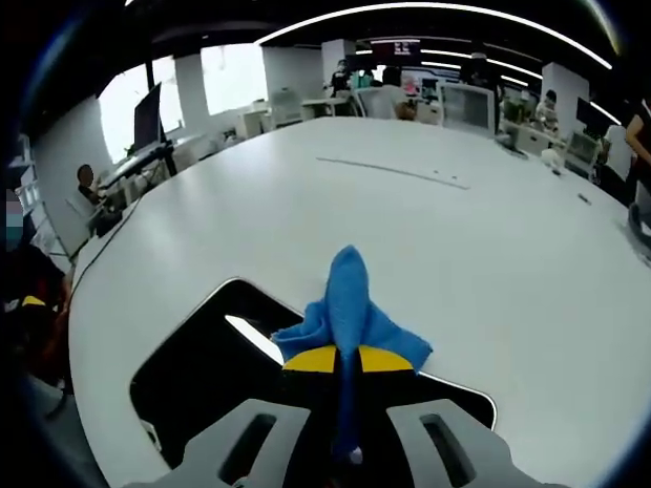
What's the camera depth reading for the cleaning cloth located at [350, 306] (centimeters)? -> Close to 11.9cm.
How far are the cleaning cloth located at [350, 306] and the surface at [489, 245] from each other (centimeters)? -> 17.8cm
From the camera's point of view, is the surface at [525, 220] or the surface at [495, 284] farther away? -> Looks like the surface at [525, 220].
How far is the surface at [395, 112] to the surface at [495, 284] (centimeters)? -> Straight line: 190.0cm.
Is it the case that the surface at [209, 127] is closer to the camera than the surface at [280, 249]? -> Nope
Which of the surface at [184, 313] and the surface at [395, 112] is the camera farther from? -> The surface at [395, 112] is the more distant one.
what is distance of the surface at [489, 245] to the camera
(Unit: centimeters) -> The surface at [489, 245] sits about 18.9cm away.
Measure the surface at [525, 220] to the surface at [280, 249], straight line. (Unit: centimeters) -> The distance is about 32.4cm.
